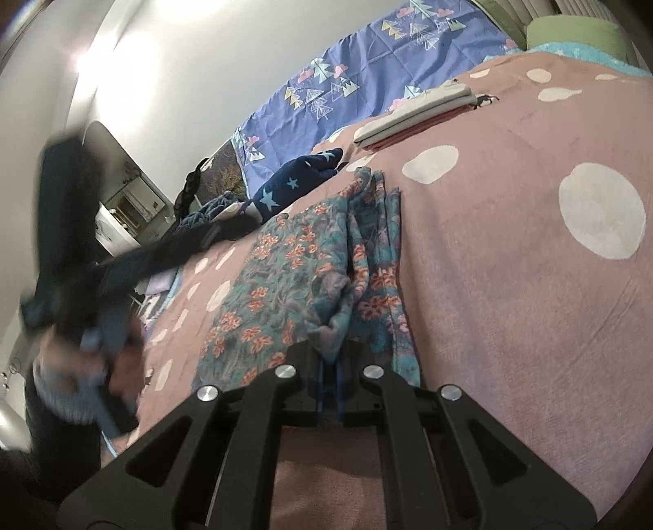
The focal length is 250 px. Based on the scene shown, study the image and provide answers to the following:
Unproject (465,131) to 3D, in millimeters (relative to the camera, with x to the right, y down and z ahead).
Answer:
(165, -148, 236)

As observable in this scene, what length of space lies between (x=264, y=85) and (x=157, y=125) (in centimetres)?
98.9

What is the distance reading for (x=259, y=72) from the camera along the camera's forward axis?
111.0 centimetres

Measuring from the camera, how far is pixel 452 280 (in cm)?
14.1

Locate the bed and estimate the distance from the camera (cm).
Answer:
(510, 285), 10.9 cm

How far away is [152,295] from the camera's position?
0.985 m

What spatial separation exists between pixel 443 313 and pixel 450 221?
76mm

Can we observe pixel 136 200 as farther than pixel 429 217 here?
Yes

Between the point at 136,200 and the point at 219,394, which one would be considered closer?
the point at 219,394

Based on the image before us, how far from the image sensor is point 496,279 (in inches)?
4.65

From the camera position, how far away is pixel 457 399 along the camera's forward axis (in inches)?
2.49

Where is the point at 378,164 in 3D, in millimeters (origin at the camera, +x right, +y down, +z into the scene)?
(75, -131, 332)

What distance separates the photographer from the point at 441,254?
0.523 feet

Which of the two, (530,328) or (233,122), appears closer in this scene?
(530,328)

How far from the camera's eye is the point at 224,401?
6.9 cm

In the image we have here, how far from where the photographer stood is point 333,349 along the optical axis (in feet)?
0.327

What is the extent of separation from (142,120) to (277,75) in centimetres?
123.8

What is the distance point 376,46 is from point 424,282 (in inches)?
45.54
